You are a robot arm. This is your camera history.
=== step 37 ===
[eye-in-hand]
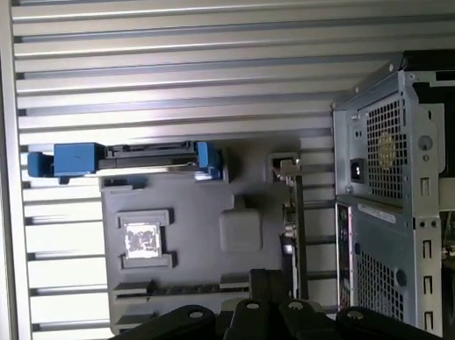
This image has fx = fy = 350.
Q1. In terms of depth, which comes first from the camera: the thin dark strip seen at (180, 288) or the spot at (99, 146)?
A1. The spot at (99, 146).

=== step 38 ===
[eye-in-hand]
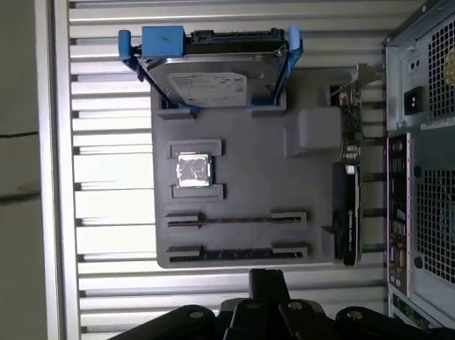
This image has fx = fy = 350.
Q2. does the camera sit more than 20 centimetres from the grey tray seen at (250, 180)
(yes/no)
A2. Yes.

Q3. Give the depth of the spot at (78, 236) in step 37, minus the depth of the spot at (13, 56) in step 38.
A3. -79.9 centimetres.

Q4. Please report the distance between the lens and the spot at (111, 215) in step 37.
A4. 37.5 centimetres.

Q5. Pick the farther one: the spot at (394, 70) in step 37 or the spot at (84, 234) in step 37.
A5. The spot at (84, 234) in step 37.

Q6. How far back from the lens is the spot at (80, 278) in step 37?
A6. 38.5 centimetres.

